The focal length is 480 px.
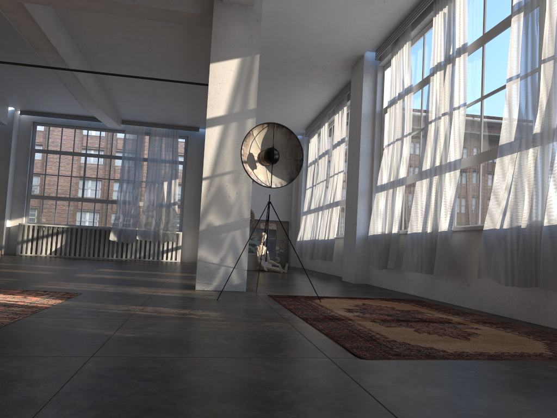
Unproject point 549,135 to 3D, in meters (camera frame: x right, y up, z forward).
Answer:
(2.06, 0.69, 3.98)

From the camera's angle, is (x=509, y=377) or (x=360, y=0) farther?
(x=360, y=0)

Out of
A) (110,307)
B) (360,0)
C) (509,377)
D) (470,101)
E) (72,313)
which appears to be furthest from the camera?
(360,0)

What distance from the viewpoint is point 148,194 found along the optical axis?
1384 cm

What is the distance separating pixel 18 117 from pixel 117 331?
13.1 metres

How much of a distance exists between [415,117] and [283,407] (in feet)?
19.7

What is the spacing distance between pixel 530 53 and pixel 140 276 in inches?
232

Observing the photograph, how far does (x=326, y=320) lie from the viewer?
3623 millimetres

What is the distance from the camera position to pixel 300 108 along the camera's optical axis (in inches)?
464

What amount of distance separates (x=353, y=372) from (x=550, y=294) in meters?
2.57

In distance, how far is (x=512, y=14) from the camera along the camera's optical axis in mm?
4616

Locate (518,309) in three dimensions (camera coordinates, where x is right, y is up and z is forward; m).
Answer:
(1.96, -0.80, 4.32)

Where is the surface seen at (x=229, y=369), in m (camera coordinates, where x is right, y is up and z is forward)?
(-0.29, -0.64, 2.05)

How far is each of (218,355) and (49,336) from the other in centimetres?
98

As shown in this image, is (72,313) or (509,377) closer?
(509,377)

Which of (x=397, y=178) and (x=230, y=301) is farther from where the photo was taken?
(x=397, y=178)

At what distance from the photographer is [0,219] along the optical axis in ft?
42.6

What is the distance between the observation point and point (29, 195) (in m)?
13.5

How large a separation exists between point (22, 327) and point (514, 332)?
3228 millimetres

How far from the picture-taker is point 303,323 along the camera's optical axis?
11.3ft

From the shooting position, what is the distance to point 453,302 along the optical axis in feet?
17.7

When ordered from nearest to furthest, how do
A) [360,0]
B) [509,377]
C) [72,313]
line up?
[509,377] < [72,313] < [360,0]

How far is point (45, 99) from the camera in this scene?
39.7 ft
